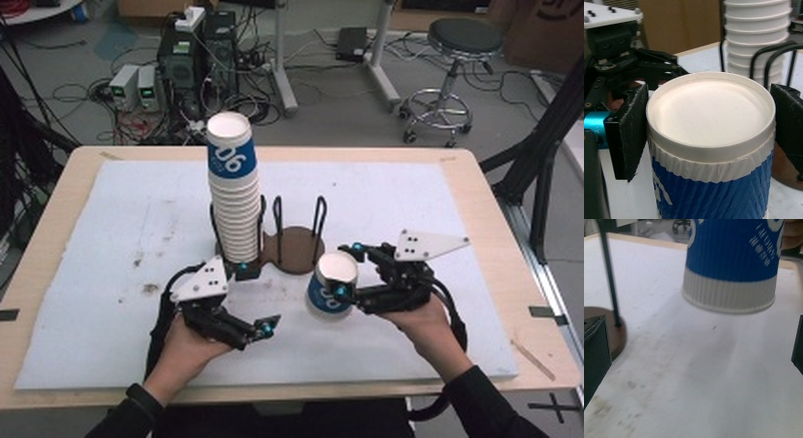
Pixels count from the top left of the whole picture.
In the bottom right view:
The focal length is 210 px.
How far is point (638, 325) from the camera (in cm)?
26.0
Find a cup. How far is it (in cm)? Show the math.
Position in the image: (731, 258)
Edge pixels: (687, 251), (778, 262)
Size in pixels = √((778 − 687)² + (262 − 251)²) = 92 px
Physical size ≈ 6.4 cm
Depth = focal length × physical size ÷ size in pixels = 210 × 6.4 ÷ 92 = 14.6 cm
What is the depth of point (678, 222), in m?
3.19
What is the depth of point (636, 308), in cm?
29.0
